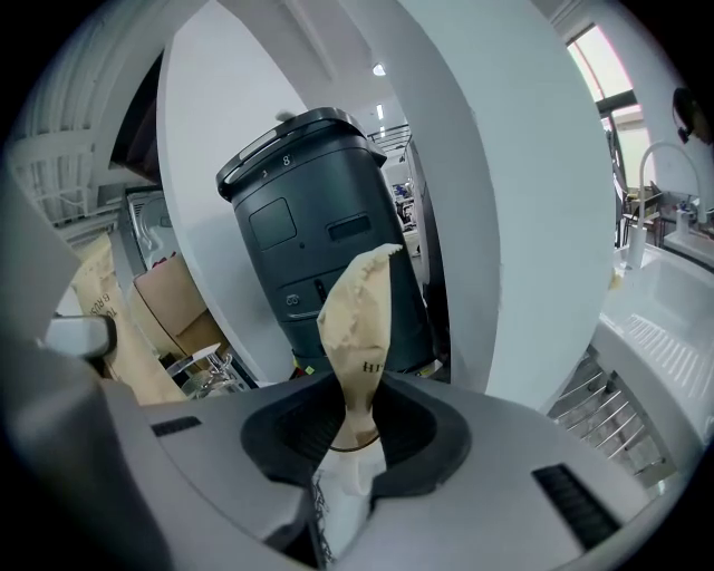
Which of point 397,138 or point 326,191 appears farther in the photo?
point 397,138

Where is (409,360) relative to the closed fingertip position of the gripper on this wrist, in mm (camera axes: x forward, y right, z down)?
(487, 197, 228)

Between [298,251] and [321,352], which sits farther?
[321,352]

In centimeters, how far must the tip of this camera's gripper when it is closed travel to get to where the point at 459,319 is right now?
30.3

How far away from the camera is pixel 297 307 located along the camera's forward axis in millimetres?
554

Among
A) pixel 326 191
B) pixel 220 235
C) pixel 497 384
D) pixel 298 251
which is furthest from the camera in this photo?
pixel 220 235

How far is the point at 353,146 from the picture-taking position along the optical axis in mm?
384

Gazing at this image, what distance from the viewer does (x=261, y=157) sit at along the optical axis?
1.196 feet

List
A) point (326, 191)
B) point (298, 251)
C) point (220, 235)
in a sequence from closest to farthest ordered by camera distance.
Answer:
point (326, 191) → point (298, 251) → point (220, 235)

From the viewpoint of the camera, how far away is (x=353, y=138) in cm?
37.9

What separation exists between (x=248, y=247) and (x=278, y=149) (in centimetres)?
33.2

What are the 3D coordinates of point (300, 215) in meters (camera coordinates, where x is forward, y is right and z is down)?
(0.437, -0.165, -0.199)

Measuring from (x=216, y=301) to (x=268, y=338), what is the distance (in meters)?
0.30

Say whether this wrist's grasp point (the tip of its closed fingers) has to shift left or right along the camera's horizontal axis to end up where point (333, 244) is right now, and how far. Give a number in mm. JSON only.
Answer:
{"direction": "left", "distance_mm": 68}

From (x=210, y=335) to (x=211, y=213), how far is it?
1.682ft

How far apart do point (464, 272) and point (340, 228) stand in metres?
0.33

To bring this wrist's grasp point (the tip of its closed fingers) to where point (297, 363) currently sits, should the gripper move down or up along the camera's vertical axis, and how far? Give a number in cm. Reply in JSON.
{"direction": "down", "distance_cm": 30.4}

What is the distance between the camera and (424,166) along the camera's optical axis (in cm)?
27.4

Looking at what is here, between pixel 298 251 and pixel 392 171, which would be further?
pixel 392 171

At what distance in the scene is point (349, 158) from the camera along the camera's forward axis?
1.281ft

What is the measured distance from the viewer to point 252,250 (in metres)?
0.52

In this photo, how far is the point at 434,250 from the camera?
731 millimetres

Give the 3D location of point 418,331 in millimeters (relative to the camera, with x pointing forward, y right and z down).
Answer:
(574, 212, 162)

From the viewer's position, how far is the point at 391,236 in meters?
0.47

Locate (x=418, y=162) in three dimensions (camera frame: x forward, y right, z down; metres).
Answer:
(0.577, 0.242, -0.510)

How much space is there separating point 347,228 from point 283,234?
0.630 feet

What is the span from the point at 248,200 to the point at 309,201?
21.9 cm
